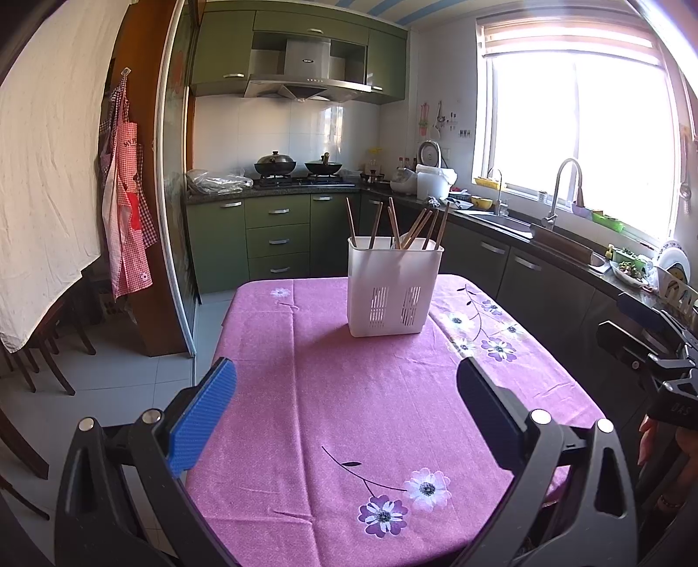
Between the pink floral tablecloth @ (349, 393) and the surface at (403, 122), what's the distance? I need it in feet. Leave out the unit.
7.7
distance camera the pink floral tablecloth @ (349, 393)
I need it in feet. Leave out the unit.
1.1
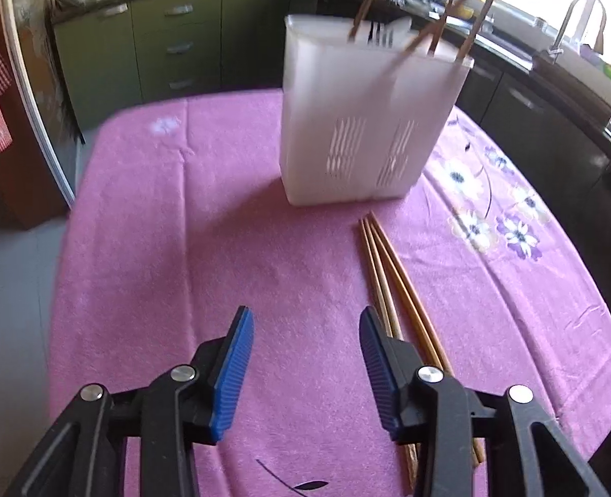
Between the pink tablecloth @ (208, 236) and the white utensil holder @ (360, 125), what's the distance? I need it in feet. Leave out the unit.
0.5
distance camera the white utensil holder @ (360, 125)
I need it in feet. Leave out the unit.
0.7
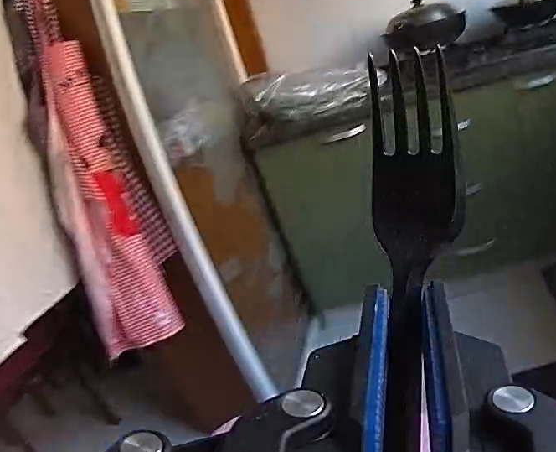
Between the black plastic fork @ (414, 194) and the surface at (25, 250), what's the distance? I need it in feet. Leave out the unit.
3.9
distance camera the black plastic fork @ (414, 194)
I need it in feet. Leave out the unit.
0.4
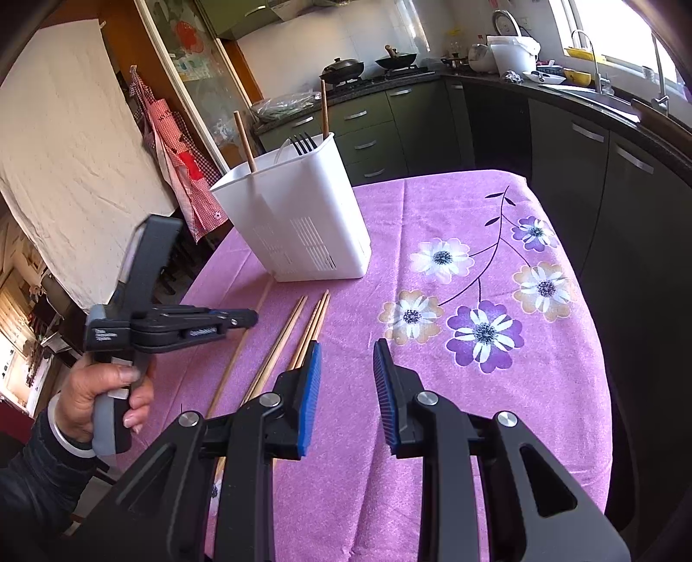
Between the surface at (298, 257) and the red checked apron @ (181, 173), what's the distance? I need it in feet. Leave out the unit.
3.8
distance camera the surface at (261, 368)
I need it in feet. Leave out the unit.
0.9
